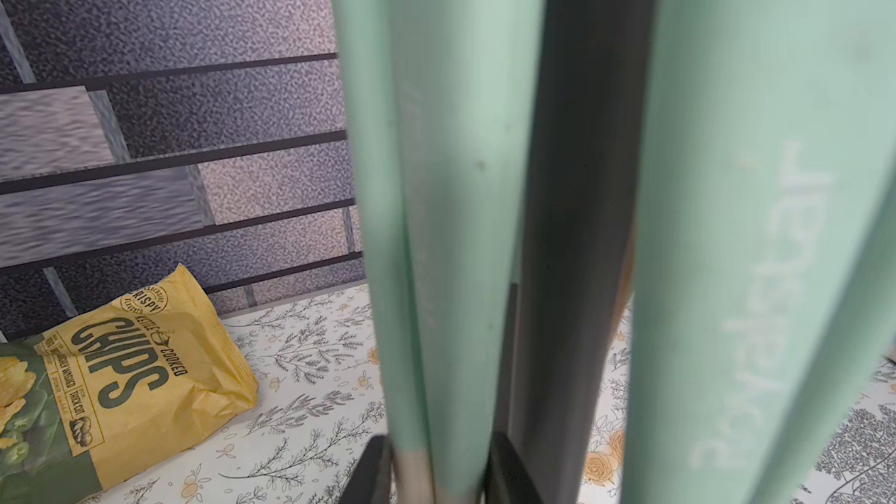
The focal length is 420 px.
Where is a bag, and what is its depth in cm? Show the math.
Pixel: (38, 421)
Edges: (6, 344), (86, 496)
Size in the image = sqrt((86 - 6)**2 + (496 - 344)**2) = 172 px
Real size ~ 15.0 cm
Distance from the camera = focal length * real size / size in the image = 420 * 15.0 / 172 = 36.6 cm
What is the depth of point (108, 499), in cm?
37.3
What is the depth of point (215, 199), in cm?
53.5
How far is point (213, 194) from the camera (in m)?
0.532
